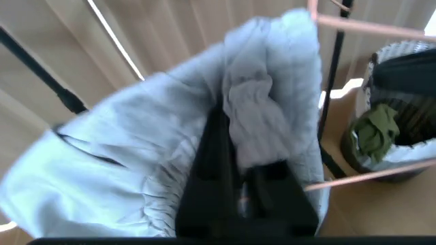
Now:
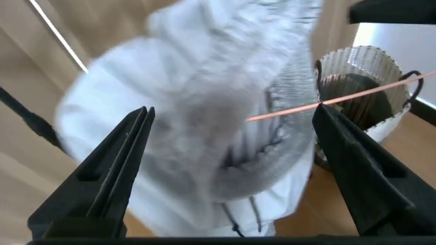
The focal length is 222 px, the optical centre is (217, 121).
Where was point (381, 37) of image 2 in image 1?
out of view
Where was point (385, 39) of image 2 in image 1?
out of view
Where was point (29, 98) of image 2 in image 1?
[69, 71]
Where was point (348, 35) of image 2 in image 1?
[419, 22]
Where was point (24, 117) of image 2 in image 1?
[57, 92]
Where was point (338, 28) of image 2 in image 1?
[408, 12]
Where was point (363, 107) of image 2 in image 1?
[422, 112]
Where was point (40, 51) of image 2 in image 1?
[79, 25]
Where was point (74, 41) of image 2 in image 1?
[111, 16]
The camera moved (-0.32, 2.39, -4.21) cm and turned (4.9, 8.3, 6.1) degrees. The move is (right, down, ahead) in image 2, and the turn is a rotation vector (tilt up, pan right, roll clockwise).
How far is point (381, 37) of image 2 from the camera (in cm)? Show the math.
Same point in image 1: out of view, so can't triangulate
Depth by eye ≈ 120.9 cm
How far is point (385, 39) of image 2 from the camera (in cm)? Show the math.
Same point in image 1: out of view, so can't triangulate
Depth by eye ≈ 119.5 cm
